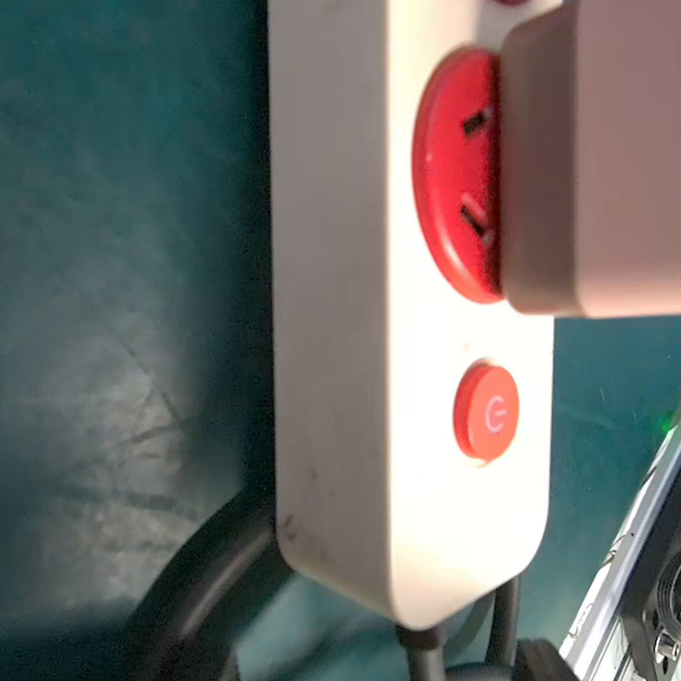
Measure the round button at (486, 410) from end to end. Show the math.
True size ≈ 1.5 cm
Edges: (483, 460), (489, 364)
Size in pixels = √((489 - 483)² + (460 - 364)²) = 96 px
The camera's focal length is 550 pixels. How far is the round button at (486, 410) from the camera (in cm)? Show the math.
Depth = focal length × true size / size in pixels = 550 × 1.5 / 96 = 8.6 cm
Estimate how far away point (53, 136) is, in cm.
7.4
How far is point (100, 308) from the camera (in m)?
0.080
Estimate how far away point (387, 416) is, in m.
0.078
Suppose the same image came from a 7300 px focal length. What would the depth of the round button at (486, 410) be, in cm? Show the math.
Depth = focal length × true size / size in pixels = 7300 × 1.5 / 96 = 114.1 cm
